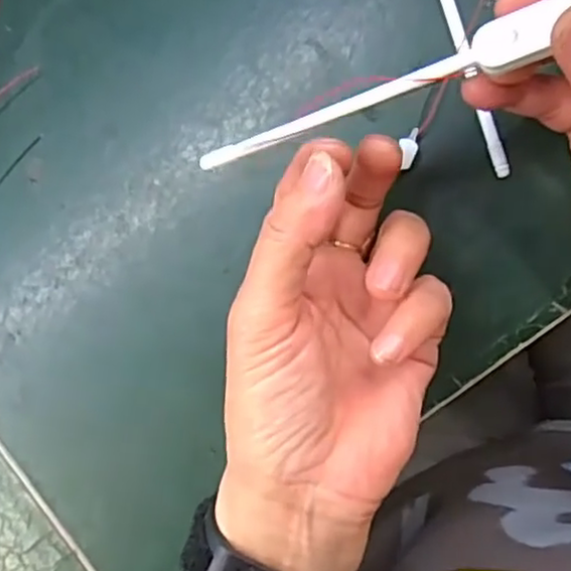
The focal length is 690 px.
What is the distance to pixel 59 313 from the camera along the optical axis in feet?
1.093

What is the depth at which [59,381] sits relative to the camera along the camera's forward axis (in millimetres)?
335

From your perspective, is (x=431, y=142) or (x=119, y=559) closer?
(x=431, y=142)

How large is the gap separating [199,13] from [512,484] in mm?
266

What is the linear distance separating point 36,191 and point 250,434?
0.554 ft

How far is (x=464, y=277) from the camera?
0.293 m

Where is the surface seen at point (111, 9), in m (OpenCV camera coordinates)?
(-0.078, -0.123, 0.313)

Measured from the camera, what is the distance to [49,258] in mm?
331

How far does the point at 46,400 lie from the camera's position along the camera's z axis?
0.335 m

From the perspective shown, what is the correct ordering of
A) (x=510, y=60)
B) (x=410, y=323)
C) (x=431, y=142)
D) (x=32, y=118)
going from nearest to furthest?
1. (x=510, y=60)
2. (x=410, y=323)
3. (x=431, y=142)
4. (x=32, y=118)

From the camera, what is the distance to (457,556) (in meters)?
0.296

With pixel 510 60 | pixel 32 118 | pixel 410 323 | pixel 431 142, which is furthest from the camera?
pixel 32 118

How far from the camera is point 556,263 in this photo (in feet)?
0.926

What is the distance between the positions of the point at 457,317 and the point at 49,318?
0.190m

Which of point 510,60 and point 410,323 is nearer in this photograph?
point 510,60

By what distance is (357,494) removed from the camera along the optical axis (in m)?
0.238

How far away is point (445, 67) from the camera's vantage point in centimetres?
22.2

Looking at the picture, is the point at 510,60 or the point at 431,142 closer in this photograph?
the point at 510,60

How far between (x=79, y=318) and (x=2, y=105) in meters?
0.105

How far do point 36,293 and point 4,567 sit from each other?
5.32 inches

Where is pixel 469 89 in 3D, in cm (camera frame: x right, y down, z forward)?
(6.2, -6.6, 23.3)

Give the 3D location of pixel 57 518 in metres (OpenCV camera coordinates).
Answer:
(-0.109, 0.112, 0.335)

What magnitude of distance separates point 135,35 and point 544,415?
350mm
